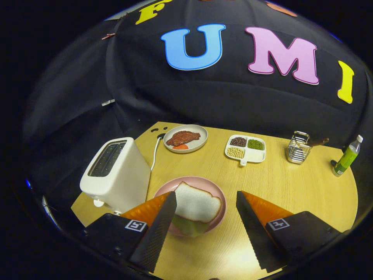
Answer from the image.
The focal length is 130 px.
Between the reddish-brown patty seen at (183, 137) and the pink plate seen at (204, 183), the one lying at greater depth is the reddish-brown patty.
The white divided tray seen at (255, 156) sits 15.9 in from the camera.
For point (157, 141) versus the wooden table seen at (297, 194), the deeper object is point (157, 141).
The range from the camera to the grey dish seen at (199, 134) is 22.8 in.
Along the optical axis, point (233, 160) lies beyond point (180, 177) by 2.4 in.
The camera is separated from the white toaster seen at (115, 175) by 9.3 in.
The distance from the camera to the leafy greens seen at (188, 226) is 9.3 in.
